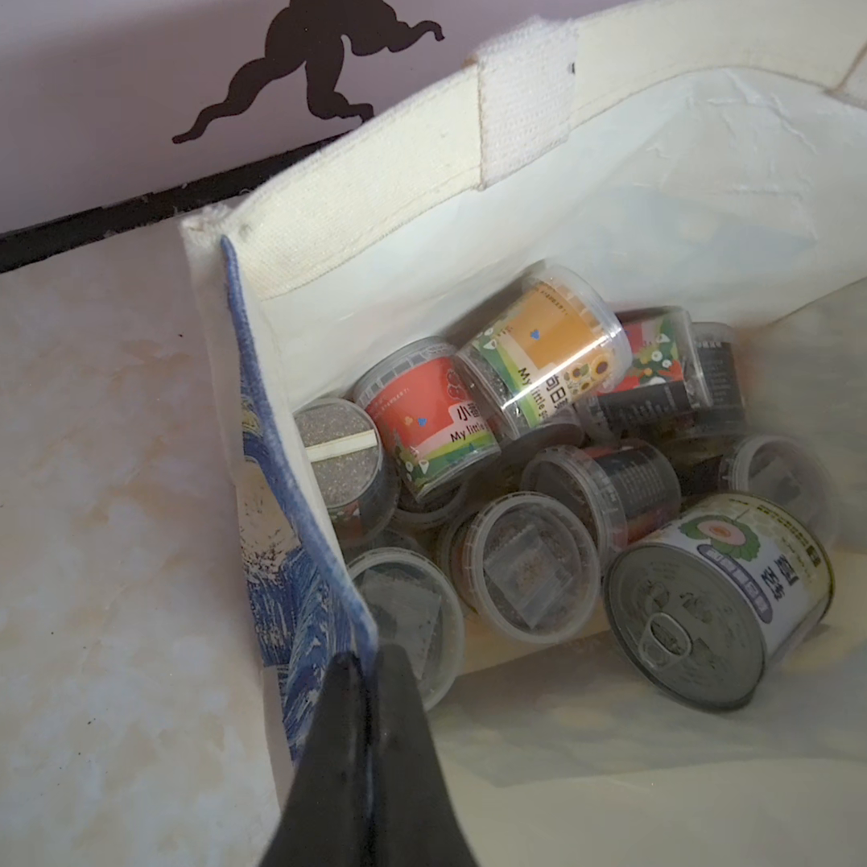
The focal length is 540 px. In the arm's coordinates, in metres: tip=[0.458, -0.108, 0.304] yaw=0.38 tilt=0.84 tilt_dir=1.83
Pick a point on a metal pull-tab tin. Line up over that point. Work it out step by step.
Metal pull-tab tin: at (717, 610)
Spot straight below the gripper: (298, 622)
Gap right in the picture ≈ 0.188 m
Gap up in the picture ≈ 0.009 m
Picture right, in the arm's axes = (cos(yaw), sin(yaw)) = (cos(0.38), sin(0.38)) = (0.929, 0.371)
Picture up, in the arm's axes = (-sin(yaw), cos(yaw)) = (-0.371, 0.929)
Move = gap right × picture right + gap up × picture up = 0.188 × (0.929, 0.371) + 0.009 × (-0.371, 0.929) = (0.171, 0.078) m
Goal = tip + move = (0.458, -0.108) + (0.171, 0.078) = (0.629, -0.030) m
Distance to move = √(0.171² + 0.078²) = 0.188 m
Lined up before the move (within 0.02 m)? 0.188 ≥ 0.02, so no
